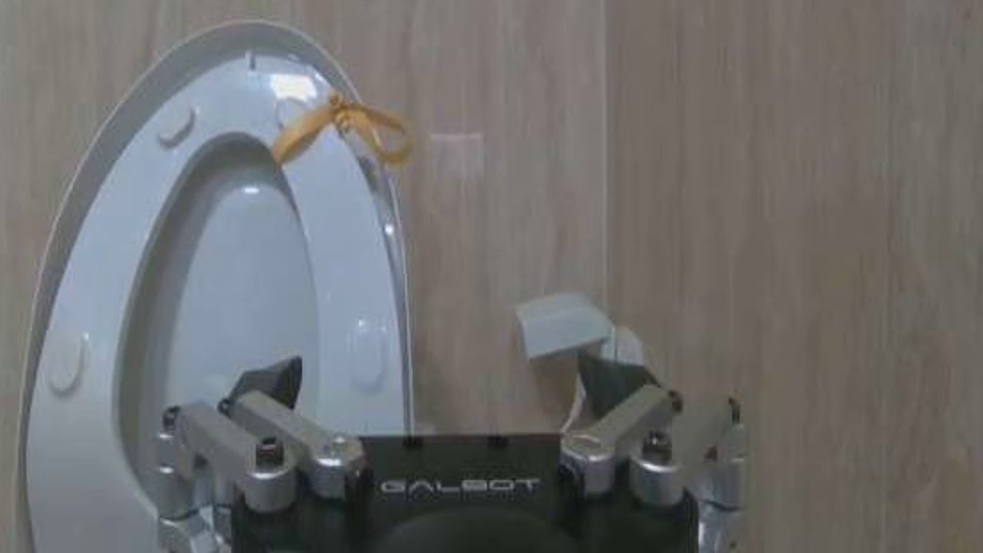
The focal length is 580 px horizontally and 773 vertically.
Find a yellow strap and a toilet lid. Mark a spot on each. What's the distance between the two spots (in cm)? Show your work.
Yellow strap: pixel (347, 116), depth ≈ 61.3 cm
Toilet lid: pixel (205, 260), depth ≈ 64.3 cm
Difference in the image plane ≈ 20.2 cm
Depth difference = 64.3 − 61.3 = 3.0 cm
Distance = √(difference in the image plane² + depth difference²) = √(20.2² + 3.0²) = 20.4 cm
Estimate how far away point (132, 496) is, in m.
0.546
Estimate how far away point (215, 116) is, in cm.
63.7
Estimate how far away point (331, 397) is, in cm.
54.5
